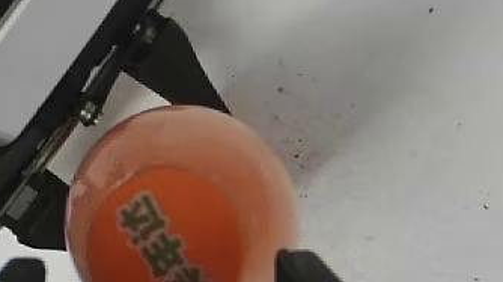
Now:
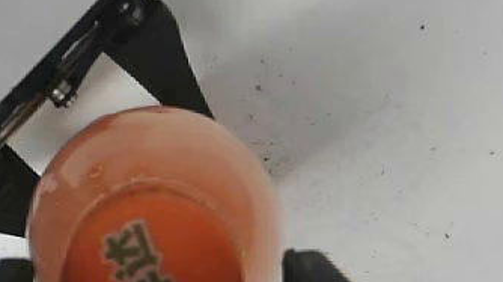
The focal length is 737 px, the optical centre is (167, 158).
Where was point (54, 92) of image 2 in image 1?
[82, 113]
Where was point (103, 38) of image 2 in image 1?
[120, 59]
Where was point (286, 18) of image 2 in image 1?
[297, 20]
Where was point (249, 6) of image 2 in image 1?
[260, 14]
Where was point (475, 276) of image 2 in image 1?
out of view
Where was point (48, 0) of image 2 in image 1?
[59, 27]
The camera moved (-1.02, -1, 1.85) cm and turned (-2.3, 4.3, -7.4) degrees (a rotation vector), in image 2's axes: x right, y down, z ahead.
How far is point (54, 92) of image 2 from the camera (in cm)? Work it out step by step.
Match in image 1: (82, 113)
Lens distortion: small
With the camera's turn undone = (82, 113) rotated by (2.3, -4.3, 7.4) degrees = (34, 68)
Disparity in y = 68 - 92 = -24 px
Pixels from centre = 68 - 158 = -90 px
Depth = (focal length * move down - pixels from centre * move ahead) / disparity = (737 * (-1) - (-90) * 1.85) / (-24) = (-737 - (-166.5)) / (-24) = -570.5 / (-24) = 23.8 cm
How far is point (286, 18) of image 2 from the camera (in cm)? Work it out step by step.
Match in image 1: (297, 20)
Lens distortion: small
With the camera's turn undone = (297, 20) rotated by (2.3, -4.3, 7.4) degrees = (260, 5)
Disparity in x = 260 - 286 = -26 px
Pixels from centre = 260 - 167 = 93 px
Depth = (focal length * move right - pixels from centre * move ahead) / disparity = (737 * (-1.02) - 93 * 1.85) / (-26) = (-751.74 - 172.05) / (-26) = -923.79 / (-26) = 35.5 cm
